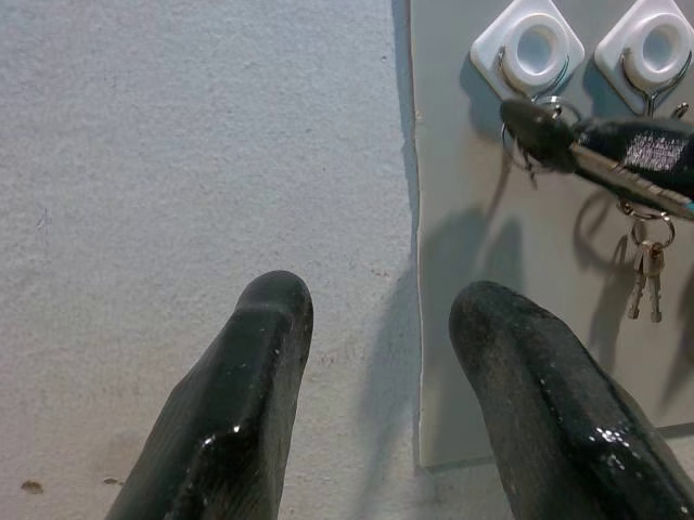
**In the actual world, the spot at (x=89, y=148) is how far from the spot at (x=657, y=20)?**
254 mm

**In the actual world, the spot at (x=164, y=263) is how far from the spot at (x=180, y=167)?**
43 mm

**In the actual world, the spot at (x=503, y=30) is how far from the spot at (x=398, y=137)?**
64 mm

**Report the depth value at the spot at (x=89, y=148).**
179 mm

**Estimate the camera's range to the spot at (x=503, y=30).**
193 mm

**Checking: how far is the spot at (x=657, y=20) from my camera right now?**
200 mm

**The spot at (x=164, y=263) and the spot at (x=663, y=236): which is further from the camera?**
The spot at (x=663, y=236)

